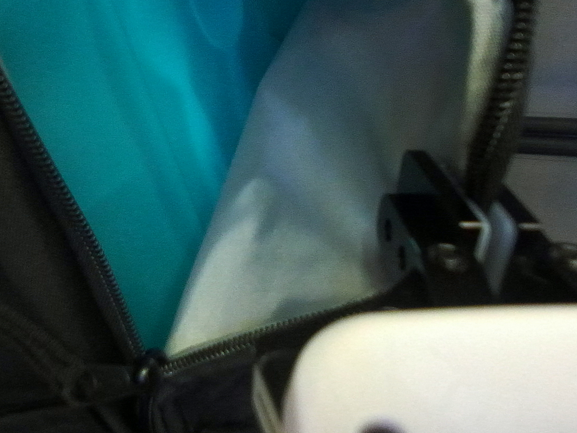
- viewer distance to point (146,41) (cm): 22
- depth of point (318,409) (cm): 7
- point (576,95) observed depth (cm): 69
- point (104,92) distance from lens (cm): 21
- point (446,170) range from camera (cm): 14
- depth diff point (376,197) - point (276,345) (cm): 9
